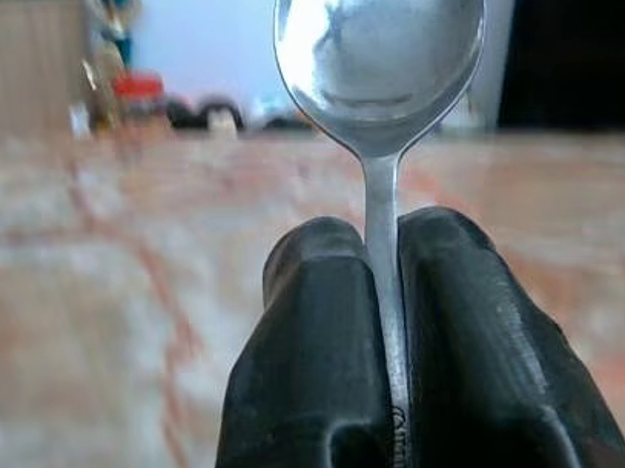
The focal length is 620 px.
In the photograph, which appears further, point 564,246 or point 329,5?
point 564,246

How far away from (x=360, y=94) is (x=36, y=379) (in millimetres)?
270

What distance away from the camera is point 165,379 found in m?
0.319

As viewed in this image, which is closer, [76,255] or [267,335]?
[267,335]

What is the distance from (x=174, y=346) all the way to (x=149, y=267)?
4.29 inches

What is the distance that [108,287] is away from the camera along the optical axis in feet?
1.357

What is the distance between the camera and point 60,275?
42.9cm

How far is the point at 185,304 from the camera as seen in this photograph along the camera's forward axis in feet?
1.290

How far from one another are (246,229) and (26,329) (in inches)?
7.85

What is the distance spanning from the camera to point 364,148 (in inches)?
4.57

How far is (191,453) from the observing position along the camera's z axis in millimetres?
269

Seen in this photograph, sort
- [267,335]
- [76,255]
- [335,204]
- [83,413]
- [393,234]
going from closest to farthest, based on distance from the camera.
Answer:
[267,335]
[393,234]
[83,413]
[76,255]
[335,204]

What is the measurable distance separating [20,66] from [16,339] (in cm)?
80.5

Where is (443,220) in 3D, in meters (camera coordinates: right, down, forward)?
(0.020, -0.002, 0.095)

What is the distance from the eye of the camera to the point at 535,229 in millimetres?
525

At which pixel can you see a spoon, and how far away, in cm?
(380,20), 12.0 cm

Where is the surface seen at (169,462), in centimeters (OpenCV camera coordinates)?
(-6.2, 10.0, 26.4)

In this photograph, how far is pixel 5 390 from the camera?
1.007 feet
